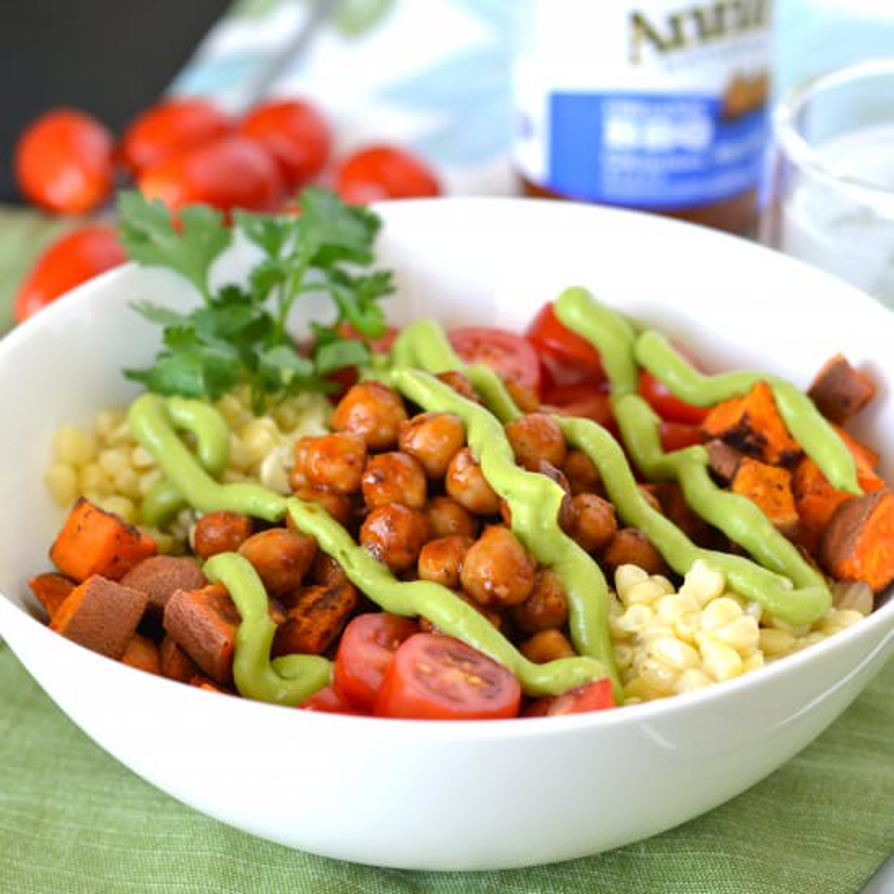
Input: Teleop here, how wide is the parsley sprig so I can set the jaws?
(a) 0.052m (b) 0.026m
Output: (a) 0.052m
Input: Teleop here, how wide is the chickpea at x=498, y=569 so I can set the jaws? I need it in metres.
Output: 0.012m
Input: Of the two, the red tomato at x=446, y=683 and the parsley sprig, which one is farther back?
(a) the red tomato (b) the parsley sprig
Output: (b) the parsley sprig
